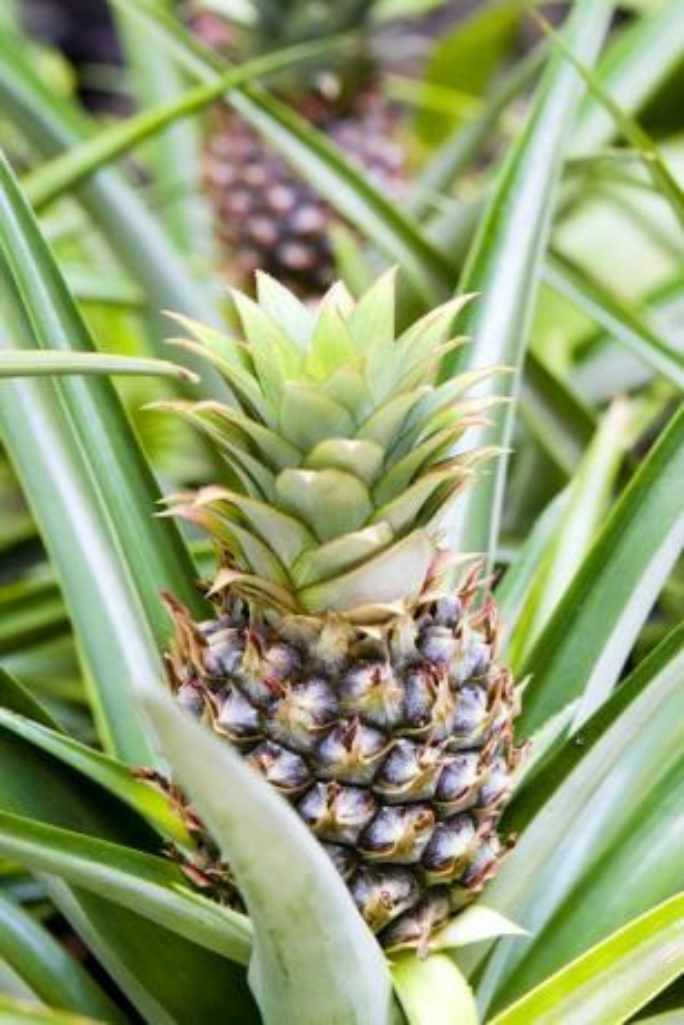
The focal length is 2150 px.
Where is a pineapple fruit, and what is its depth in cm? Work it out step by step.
Location: (353, 602)
Edges: (272, 281), (399, 943)
Apparent span = √((399 - 272)² + (943 - 281)²) = 674 px
True span ≈ 20.9 cm
Distance from the camera = focal length × true span / apparent span = 2150 × 20.9 / 674 = 66.7 cm
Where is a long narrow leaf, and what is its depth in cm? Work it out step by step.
Location: (573, 531)
Edges: (513, 665), (624, 406)
Apparent span = √((624 - 513)² + (665 - 406)²) = 282 px
True span ≈ 11.1 cm
Distance from the camera = focal length × true span / apparent span = 2150 × 11.1 / 282 = 84.6 cm
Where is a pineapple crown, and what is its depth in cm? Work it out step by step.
Location: (330, 451)
Edges: (321, 611), (344, 286)
Apparent span = √((344 - 321)² + (611 - 286)²) = 326 px
True span ≈ 10.0 cm
Distance from the camera = focal length × true span / apparent span = 2150 × 10.0 / 326 = 66.0 cm
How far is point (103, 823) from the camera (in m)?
0.737
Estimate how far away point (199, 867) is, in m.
0.691
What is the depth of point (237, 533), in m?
0.664
